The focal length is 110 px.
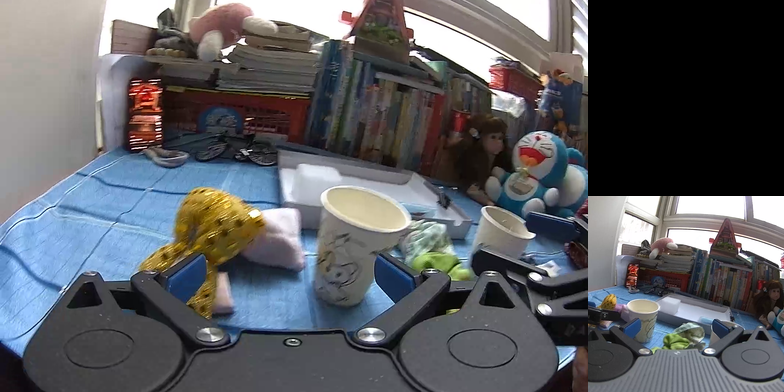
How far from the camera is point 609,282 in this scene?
0.540 m

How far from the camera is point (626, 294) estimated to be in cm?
52.6

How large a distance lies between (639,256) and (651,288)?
0.818ft

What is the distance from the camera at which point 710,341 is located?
0.204 m

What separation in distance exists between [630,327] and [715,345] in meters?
0.079

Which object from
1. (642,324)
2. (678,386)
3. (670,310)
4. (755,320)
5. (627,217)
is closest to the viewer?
(678,386)

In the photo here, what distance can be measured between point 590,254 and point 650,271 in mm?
400

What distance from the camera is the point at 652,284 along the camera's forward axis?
71.5 centimetres

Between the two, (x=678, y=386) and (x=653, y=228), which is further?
(x=653, y=228)

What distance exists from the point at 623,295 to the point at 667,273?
0.290 metres

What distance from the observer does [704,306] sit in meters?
0.541

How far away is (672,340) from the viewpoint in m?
0.216

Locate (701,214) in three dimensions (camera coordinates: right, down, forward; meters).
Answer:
(0.133, -0.626, 0.727)

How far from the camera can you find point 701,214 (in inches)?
28.71

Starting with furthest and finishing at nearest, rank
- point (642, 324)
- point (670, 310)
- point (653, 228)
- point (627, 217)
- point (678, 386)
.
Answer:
point (653, 228)
point (627, 217)
point (670, 310)
point (642, 324)
point (678, 386)

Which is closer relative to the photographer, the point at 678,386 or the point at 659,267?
the point at 678,386

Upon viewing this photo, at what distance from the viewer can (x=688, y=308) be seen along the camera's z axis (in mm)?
501

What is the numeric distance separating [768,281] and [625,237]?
2.930 ft

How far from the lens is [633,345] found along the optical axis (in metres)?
0.059

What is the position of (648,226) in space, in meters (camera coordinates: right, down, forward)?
(-0.298, -0.552, 0.756)

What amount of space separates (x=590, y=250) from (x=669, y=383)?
60.7 centimetres

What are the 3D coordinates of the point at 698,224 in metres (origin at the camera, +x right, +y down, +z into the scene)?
(0.109, -0.544, 0.766)

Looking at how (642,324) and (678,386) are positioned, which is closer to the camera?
(678,386)
